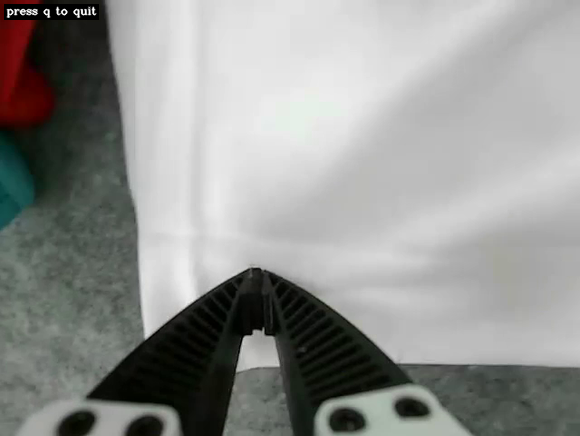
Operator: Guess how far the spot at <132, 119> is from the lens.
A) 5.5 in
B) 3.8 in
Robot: A
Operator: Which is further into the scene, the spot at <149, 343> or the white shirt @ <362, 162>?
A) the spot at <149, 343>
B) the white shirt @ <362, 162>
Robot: B
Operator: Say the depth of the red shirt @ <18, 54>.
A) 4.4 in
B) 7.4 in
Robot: A
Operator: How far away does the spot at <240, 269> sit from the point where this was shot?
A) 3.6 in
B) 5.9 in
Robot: B
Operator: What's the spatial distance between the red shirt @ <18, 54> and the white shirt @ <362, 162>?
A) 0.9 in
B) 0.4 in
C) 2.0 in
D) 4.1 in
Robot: D
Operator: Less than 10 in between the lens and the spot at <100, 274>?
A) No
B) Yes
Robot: B
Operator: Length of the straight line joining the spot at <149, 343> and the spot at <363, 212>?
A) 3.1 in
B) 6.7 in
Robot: A
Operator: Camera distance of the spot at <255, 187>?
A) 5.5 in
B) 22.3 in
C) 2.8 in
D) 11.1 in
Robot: A
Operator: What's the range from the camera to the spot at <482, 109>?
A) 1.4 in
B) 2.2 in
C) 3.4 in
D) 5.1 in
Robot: D
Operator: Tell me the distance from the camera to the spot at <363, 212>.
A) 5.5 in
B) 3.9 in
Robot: A
